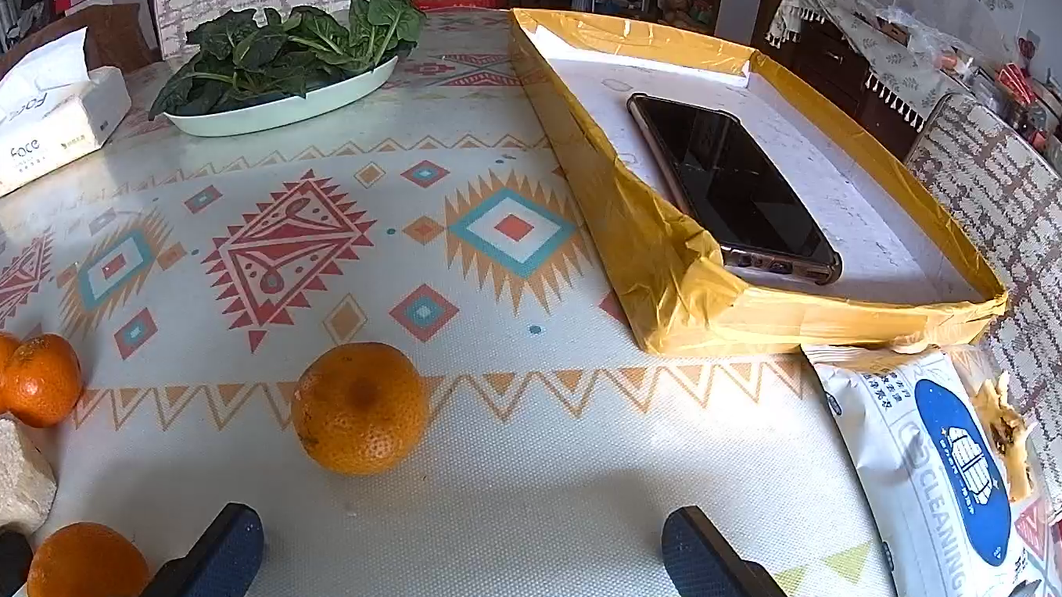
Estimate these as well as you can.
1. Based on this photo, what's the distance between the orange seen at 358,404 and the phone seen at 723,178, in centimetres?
19.9 centimetres
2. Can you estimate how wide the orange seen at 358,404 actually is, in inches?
1.2 inches
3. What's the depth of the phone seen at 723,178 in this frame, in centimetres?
19.1 centimetres
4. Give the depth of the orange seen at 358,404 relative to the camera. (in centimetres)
10.1 centimetres
